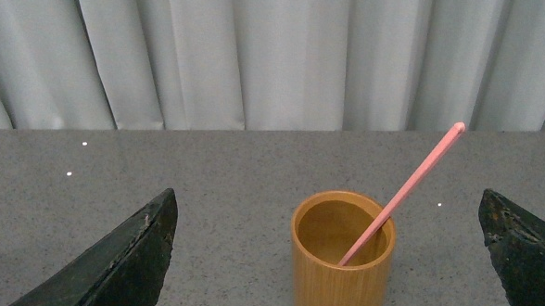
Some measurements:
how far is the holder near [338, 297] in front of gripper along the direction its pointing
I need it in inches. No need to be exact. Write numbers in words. Four inches
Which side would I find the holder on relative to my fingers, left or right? Right
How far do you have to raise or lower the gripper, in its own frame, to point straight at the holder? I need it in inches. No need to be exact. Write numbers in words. Seven inches down
